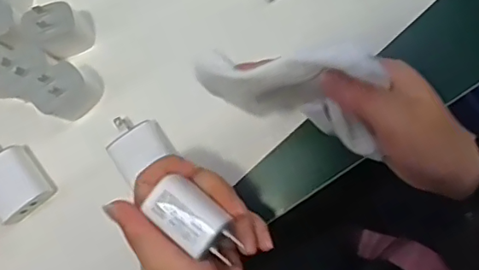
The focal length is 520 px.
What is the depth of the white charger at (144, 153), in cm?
42.1
